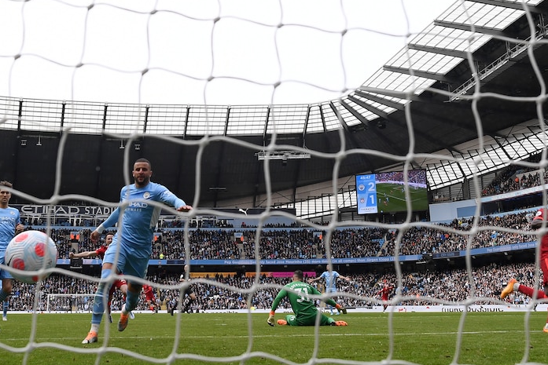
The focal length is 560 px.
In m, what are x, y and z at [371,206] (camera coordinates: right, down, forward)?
(6.64, 1.66, 38.00)

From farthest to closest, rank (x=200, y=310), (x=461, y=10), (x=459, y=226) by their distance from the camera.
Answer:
(x=459, y=226), (x=200, y=310), (x=461, y=10)

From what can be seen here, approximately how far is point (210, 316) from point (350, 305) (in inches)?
470

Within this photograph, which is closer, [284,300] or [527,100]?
[527,100]

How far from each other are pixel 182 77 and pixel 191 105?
101 feet

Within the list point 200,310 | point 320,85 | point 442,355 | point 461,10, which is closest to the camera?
point 320,85

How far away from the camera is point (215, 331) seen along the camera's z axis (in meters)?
9.16

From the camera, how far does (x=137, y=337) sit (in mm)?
7569

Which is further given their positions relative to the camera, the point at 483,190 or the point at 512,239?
the point at 483,190

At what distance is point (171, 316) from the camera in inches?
730

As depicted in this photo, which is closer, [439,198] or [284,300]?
[284,300]

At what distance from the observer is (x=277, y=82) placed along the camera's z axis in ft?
12.5

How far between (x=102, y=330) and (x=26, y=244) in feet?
12.2

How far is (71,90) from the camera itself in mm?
3565

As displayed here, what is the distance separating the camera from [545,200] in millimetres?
3714

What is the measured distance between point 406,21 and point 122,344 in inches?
182

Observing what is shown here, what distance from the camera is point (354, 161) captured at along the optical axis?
42116mm

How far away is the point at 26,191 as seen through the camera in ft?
125

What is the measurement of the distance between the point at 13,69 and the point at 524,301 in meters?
26.1

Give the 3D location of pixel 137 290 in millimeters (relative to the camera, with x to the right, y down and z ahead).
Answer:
(-1528, 1211, 6337)

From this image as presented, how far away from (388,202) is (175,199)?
33677mm

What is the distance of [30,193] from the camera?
39.4 m

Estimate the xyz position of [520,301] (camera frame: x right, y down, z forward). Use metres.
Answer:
(11.84, 5.75, 26.65)
